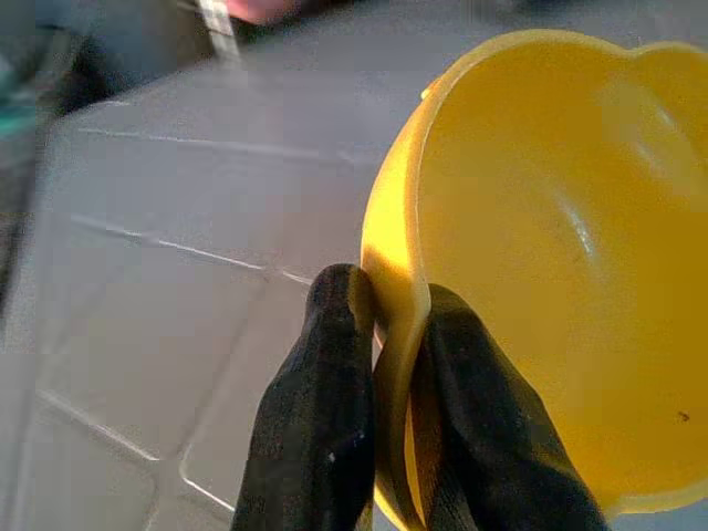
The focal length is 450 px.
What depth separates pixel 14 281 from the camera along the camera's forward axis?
0.31 meters

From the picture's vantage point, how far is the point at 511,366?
6.9 cm

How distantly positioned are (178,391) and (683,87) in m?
0.23

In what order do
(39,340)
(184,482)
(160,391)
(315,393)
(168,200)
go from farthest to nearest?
(168,200) > (39,340) > (160,391) > (184,482) > (315,393)

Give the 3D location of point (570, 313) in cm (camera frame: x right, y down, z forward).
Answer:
(7.3, 1.8, 15.3)

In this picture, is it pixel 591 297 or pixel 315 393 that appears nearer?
pixel 315 393

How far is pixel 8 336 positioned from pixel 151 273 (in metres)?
0.09

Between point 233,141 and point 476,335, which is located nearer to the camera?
point 476,335

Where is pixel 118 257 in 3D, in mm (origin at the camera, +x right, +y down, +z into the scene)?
(-161, -3, 299)

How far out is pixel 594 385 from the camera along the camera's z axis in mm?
144

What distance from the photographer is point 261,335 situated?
223mm

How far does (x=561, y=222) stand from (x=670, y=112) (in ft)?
0.15

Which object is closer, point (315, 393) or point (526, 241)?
point (315, 393)

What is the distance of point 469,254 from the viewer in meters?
0.15

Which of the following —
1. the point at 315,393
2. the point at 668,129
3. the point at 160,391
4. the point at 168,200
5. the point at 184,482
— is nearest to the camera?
the point at 315,393

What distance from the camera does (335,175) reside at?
0.31 metres

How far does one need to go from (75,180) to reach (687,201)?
17.49 inches

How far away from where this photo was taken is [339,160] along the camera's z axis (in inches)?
12.64

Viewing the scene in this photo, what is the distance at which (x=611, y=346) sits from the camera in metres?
0.15

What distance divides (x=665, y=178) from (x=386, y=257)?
121mm

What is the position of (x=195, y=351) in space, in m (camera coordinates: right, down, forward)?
(-0.083, 0.046, 0.226)

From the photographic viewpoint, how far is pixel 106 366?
0.763 ft

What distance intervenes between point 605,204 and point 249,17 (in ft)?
1.27
